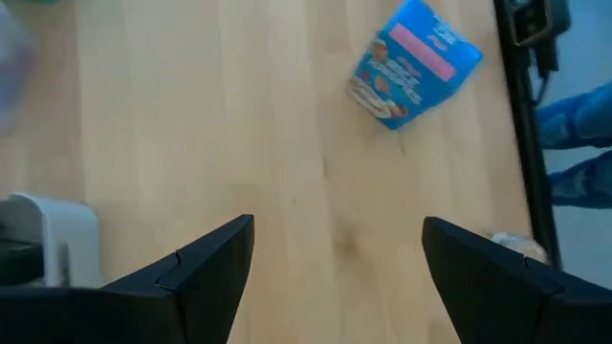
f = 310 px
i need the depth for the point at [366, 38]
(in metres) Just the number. 0.350
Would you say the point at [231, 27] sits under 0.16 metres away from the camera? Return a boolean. false
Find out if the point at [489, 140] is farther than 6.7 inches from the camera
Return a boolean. true
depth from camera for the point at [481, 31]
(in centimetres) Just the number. 37.2
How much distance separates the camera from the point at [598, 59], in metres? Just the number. 1.375
